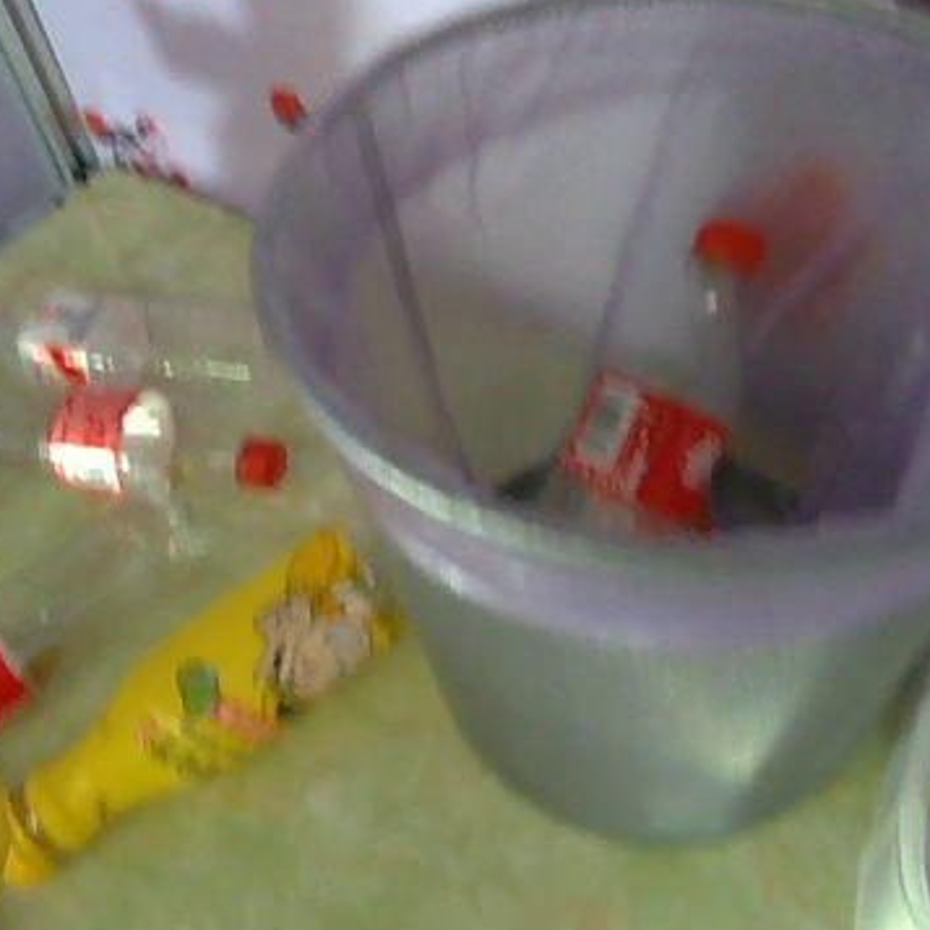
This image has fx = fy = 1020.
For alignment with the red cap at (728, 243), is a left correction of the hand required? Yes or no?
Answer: no
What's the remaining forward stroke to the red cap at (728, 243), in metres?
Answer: 0.360 m
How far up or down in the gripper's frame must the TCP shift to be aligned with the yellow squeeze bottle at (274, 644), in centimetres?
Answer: down: 22.3 cm
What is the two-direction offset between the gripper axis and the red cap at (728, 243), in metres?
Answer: right: 0.120 m, down: 0.056 m
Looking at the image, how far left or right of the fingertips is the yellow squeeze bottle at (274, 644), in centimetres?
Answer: left: 7.9 cm
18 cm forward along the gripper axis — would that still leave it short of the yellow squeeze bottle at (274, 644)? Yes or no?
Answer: yes
